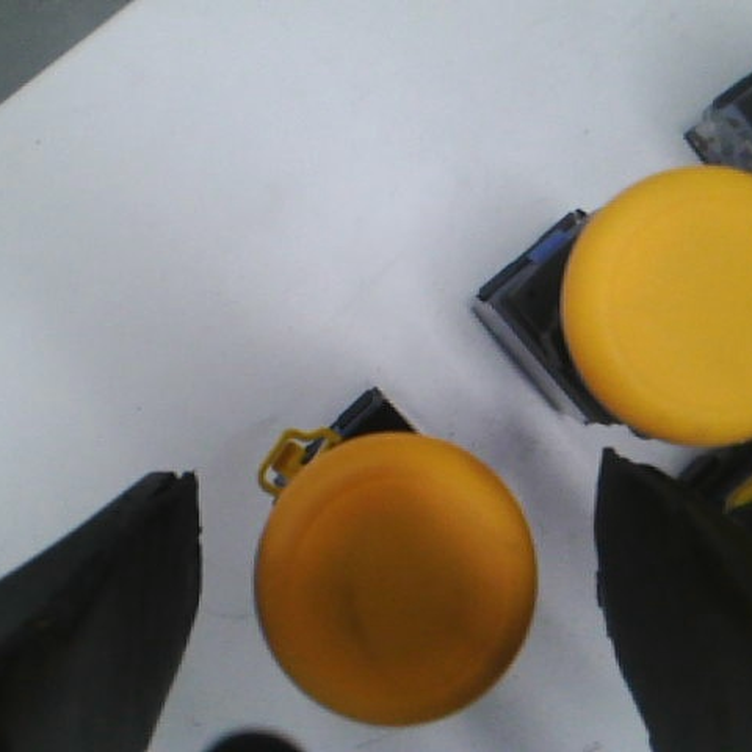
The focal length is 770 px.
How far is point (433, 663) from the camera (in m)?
0.101
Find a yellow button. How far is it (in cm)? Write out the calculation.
Pixel: (395, 577)
Endpoints: (301, 688), (463, 449)
Size in the image = √((463 − 301)² + (688 − 449)²) = 289 px
True size ≈ 3.8 cm
Depth = focal length × true size / size in the image = 770 × 3.8 / 289 = 10.1 cm
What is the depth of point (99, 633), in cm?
8.4
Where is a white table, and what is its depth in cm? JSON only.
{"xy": [207, 235], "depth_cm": 17.5}
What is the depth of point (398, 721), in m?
0.102
